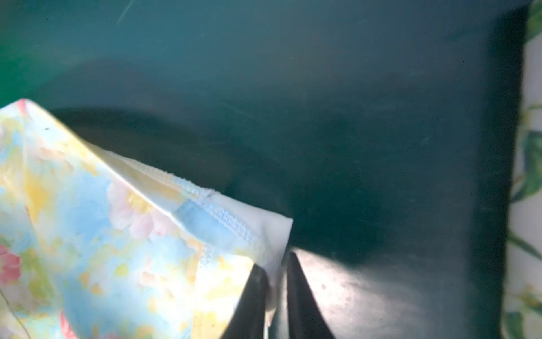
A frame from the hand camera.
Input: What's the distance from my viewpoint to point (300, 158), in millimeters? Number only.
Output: 98
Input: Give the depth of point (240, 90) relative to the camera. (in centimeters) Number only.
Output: 10.4
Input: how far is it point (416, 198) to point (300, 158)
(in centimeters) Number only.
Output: 5.4
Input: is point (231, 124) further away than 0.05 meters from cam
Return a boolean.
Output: true
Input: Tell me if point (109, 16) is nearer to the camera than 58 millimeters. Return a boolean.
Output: false
